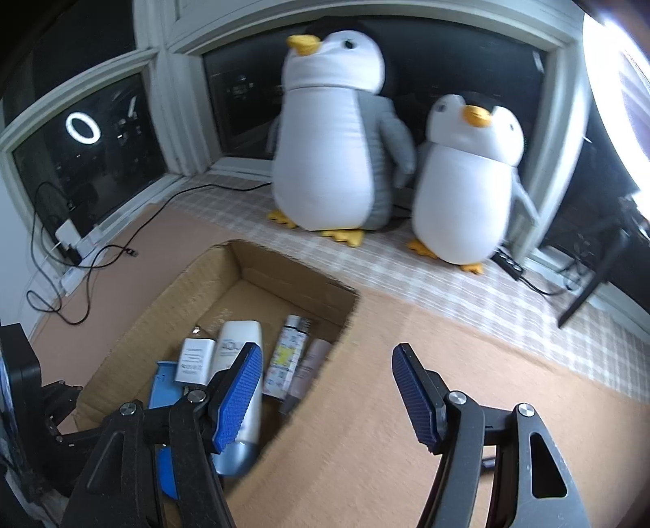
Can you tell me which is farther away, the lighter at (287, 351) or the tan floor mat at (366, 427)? the lighter
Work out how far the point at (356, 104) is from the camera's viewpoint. 22.0cm
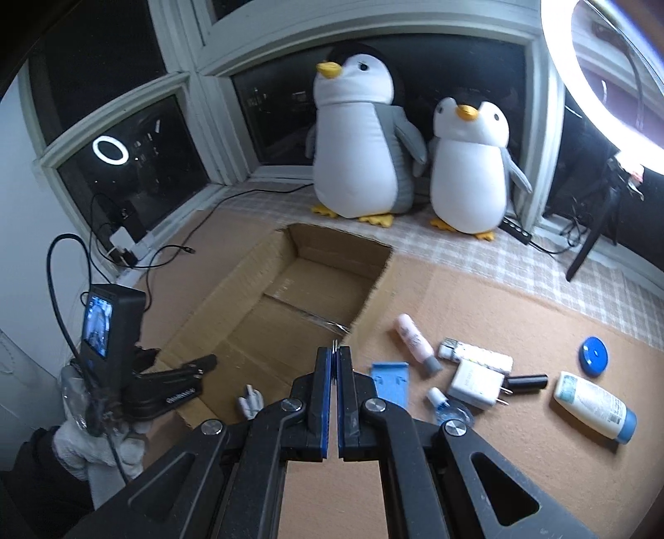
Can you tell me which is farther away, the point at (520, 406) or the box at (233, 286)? the box at (233, 286)
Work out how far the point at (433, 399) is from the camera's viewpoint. 20.8cm
